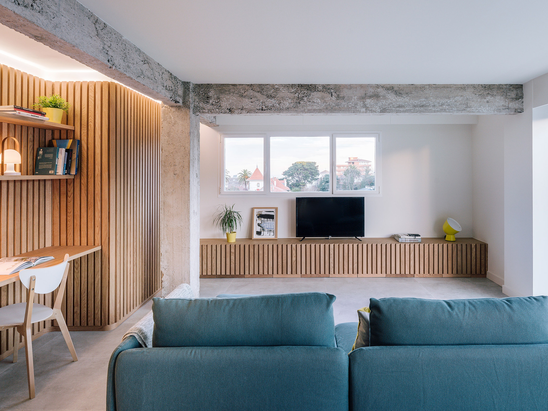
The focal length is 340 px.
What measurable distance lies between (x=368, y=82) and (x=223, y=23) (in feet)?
6.65

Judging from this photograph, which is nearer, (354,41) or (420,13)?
(420,13)

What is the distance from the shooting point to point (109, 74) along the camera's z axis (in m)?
2.74

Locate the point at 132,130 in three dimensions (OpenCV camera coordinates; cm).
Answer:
(-159, -85, 388)

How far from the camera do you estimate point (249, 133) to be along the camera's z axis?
232 inches

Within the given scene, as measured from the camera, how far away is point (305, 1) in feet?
6.71

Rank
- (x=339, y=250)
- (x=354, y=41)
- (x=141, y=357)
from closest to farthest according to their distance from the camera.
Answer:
(x=141, y=357) < (x=354, y=41) < (x=339, y=250)

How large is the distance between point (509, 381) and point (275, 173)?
481cm

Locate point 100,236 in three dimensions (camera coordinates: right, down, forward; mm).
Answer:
(-1767, 310, 3518)

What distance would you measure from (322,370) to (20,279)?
223cm

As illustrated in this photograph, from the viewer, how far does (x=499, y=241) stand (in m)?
4.88

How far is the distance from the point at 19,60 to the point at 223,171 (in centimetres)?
323

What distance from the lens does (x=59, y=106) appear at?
324 centimetres

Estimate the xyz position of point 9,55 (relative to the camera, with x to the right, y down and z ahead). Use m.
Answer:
(-2.33, -1.33, 3.06)

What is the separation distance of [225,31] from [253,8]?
43 cm

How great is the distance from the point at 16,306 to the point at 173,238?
4.83ft

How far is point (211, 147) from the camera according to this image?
594cm

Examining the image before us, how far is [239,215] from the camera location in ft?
19.4

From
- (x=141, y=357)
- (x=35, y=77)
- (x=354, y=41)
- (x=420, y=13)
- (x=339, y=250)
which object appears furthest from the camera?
(x=339, y=250)

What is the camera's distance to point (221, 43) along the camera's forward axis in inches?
108

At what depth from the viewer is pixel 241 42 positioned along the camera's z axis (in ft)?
8.90

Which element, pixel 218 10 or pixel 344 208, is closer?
pixel 218 10
